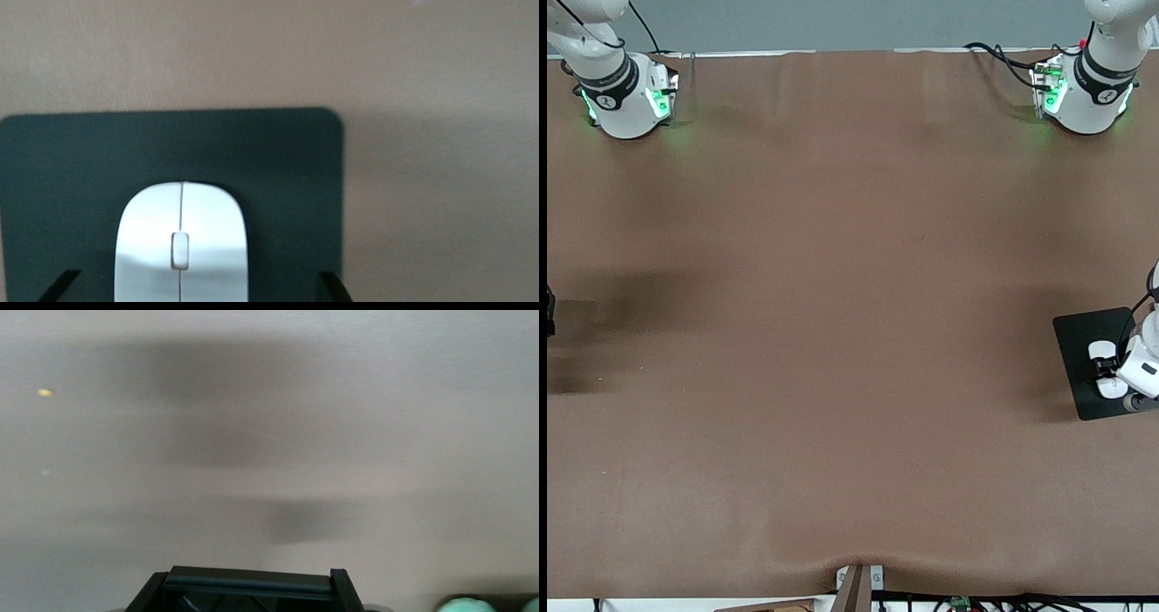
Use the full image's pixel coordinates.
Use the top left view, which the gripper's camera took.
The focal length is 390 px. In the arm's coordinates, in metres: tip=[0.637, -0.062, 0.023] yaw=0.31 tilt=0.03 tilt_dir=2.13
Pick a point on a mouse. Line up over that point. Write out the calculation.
Mouse: at (182, 283)
Where the gripper would land: (201, 291)
Error right in the image ~ -0.007 m
Error up in the image ~ 0.004 m
Image right, in the arm's axes = (cos(yaw), sin(yaw)) = (cos(0.31), sin(0.31)) = (0.952, 0.305)
Image up, in the arm's axes = (-sin(yaw), cos(yaw)) = (-0.305, 0.952)
Move = error right * image right + error up * image up = -0.007 * (0.952, 0.305) + 0.004 * (-0.305, 0.952) = (-0.008, 0.002) m
New position = tip + move = (0.637, -0.062) + (-0.008, 0.002) = (0.629, -0.060) m
Length of the move = sqrt((-0.008)**2 + 0.002**2) = 0.008 m
Lined up before the move (within 0.02 m)? 0.008 < 0.02, so yes
